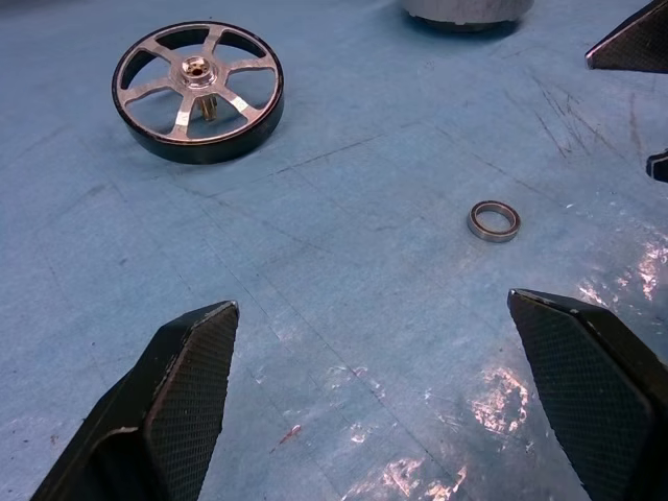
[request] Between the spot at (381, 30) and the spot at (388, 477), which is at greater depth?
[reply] the spot at (381, 30)
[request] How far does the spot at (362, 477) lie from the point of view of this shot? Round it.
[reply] 0.12m
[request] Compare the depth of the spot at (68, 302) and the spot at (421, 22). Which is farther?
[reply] the spot at (421, 22)
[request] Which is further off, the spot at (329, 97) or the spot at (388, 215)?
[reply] the spot at (329, 97)
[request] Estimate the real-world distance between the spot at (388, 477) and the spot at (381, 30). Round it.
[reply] 0.28m
